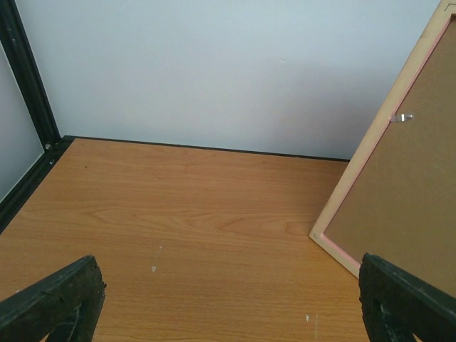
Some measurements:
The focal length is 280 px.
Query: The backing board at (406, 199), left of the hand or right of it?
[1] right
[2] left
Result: 1
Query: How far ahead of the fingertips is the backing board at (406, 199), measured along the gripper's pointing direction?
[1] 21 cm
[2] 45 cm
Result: 1
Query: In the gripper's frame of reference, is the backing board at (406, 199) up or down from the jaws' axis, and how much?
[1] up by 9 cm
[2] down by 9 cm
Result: 2
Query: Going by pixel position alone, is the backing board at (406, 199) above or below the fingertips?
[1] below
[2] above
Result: 2
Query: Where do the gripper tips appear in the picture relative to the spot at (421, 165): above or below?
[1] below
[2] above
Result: 1
